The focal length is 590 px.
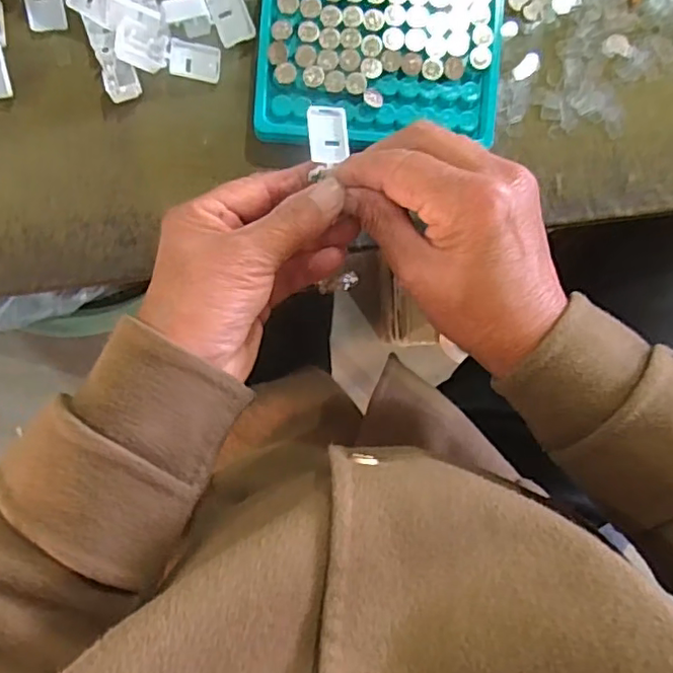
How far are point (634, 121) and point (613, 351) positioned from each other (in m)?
0.161

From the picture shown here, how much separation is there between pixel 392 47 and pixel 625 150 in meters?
0.148

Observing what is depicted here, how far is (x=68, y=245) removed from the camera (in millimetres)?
328

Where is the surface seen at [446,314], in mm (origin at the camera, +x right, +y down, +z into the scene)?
(50, -9, 269)

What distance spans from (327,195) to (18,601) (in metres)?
0.222

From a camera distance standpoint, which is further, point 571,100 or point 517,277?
point 571,100

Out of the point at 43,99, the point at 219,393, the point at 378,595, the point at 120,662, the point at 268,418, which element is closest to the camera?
the point at 120,662

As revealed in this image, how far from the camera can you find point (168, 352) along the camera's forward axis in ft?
0.795

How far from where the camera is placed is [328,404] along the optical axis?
41.8 cm

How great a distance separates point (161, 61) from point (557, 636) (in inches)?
12.86

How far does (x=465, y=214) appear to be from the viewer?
0.802 feet

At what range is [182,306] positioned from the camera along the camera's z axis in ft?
0.828

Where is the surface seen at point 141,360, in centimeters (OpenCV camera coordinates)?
(-8.2, 1.0, 24.3)

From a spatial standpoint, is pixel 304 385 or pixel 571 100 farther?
pixel 304 385

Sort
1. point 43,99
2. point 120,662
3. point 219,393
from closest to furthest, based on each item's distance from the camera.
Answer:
point 120,662, point 219,393, point 43,99

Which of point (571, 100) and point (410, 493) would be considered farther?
point (571, 100)

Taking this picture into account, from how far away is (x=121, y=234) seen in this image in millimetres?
331

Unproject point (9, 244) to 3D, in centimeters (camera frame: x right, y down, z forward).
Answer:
(-18.2, -5.0, 32.6)

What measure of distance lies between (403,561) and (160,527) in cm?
10.9

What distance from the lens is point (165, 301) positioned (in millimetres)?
257

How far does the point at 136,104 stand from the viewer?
1.092ft

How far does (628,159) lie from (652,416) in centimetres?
17.1

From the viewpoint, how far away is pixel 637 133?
35.2cm
